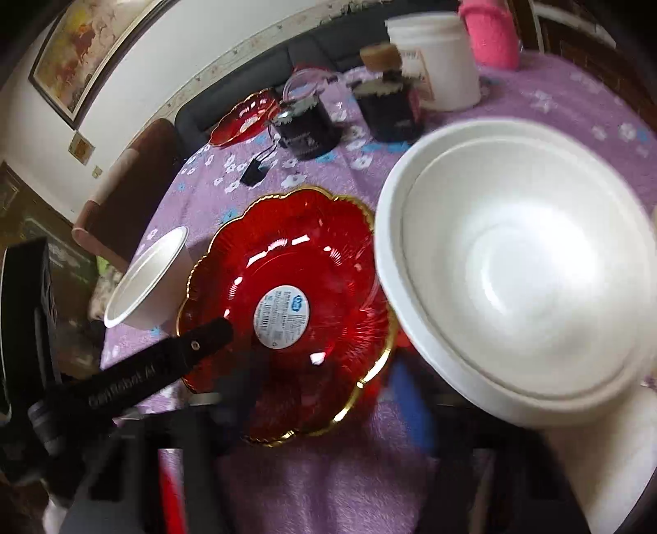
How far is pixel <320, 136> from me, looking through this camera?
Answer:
It's about 225 millimetres away.
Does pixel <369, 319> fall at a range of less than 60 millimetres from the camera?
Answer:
No.
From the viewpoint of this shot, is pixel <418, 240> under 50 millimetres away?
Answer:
No.
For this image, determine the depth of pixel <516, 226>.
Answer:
Somewhere near 117 millimetres.
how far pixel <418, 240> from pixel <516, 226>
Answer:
Around 76 millimetres.
